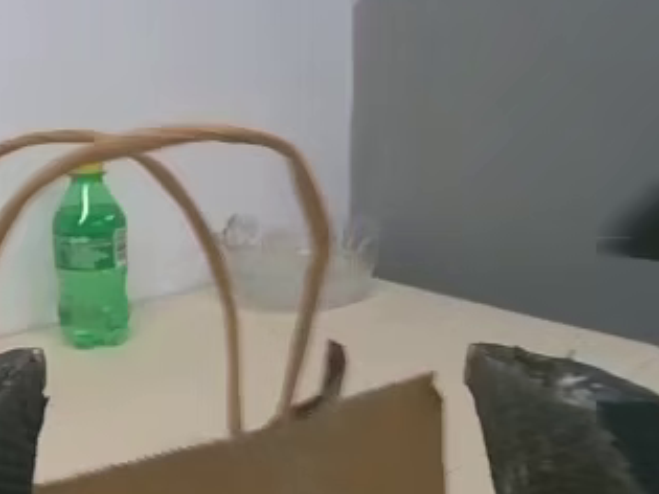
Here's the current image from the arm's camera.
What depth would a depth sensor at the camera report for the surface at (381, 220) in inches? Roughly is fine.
The camera is 39 inches from the surface at (381, 220).
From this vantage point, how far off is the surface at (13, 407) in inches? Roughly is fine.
Depth: 3 inches.
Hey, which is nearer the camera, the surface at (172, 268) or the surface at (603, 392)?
The surface at (603, 392), by the look of it.
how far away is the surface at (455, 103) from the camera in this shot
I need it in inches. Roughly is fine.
Its depth is about 35 inches.
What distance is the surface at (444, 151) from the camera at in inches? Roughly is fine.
About 36 inches.
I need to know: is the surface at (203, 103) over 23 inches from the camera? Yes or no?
yes
